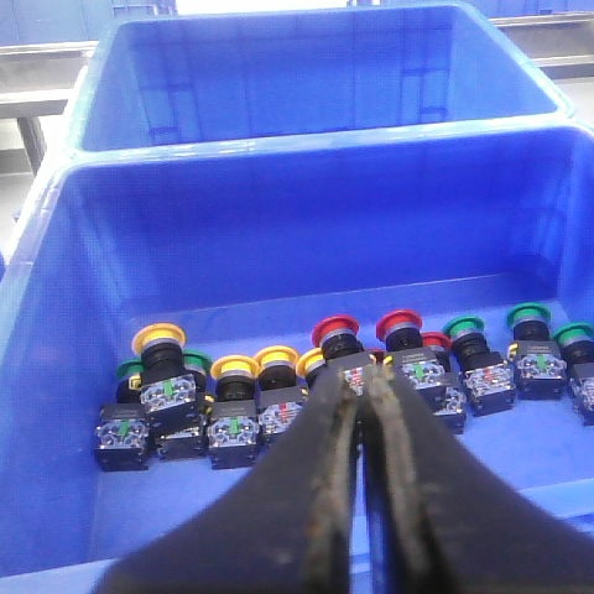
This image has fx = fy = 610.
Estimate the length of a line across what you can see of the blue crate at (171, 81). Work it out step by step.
True size ~ 42.8 cm
Edge pixels: (81, 91), (531, 63)
Apparent size = sqrt((531 - 81)**2 + (91 - 63)**2) = 451 px
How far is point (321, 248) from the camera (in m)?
0.536
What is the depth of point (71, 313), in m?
0.415
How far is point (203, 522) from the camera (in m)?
0.069
